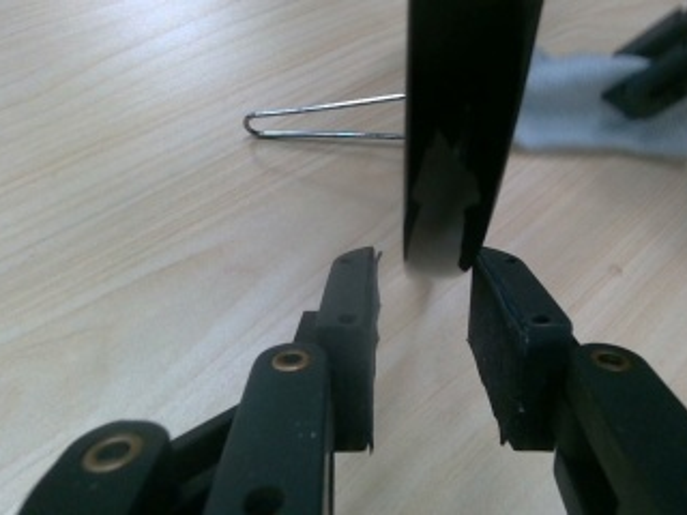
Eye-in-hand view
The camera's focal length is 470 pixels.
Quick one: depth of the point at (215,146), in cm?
20.0

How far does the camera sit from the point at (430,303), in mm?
176

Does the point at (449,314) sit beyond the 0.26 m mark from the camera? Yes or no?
no

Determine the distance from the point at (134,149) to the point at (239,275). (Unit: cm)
7.2

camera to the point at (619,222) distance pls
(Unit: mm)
201

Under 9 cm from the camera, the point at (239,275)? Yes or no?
no

